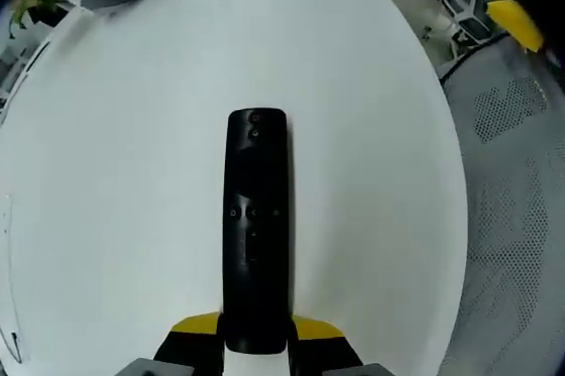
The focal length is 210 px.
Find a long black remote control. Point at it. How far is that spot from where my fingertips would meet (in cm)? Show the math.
Where the fingertips would meet: at (255, 288), depth ≈ 12.4 cm
Long black remote control: at (256, 173), depth ≈ 11.4 cm
Forward = object depth - fingertip depth = 11.4 - 12.4 = -1.0 cm
Right of the fingertips ≈ 0.1 cm
Down from the fingertips ≈ -6.8 cm
Straight-line distance = sqrt(forward^2 + right^2 + down^2) = sqrt((-1.0)^2 + 0.1^2 + (-6.8)^2) = 6.9 cm
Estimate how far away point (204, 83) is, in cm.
15.1
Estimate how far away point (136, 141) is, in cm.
14.8
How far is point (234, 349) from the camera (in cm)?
10.3
